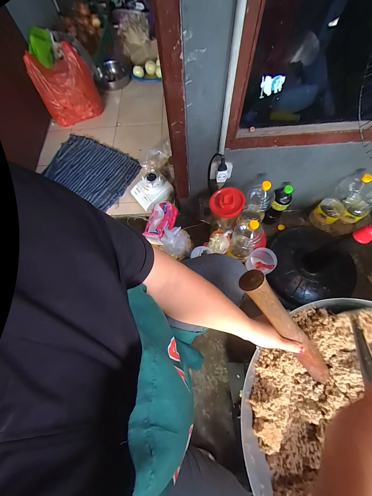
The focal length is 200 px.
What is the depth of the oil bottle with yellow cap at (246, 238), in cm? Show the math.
Endpoints: (244, 221), (244, 262)
Actual size ≈ 15.7 cm
Size in pixels = 262 − 221 = 41 px
Distance from the camera = focal length × actual size / size in pixels = 200 × 15.7 / 41 = 76.6 cm
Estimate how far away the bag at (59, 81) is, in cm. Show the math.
Endpoints: (26, 50), (65, 127)
Actual size ≈ 45.9 cm
Size in pixels = √((65 − 26)² + (127 − 50)²) = 86 px
Distance from the camera = focal length × actual size / size in pixels = 200 × 45.9 / 86 = 106.7 cm
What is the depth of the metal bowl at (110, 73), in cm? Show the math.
Endpoints: (94, 76), (130, 76)
Actual size ≈ 22.2 cm
Size in pixels = 130 − 94 = 36 px
Distance from the camera = focal length × actual size / size in pixels = 200 × 22.2 / 36 = 123.3 cm
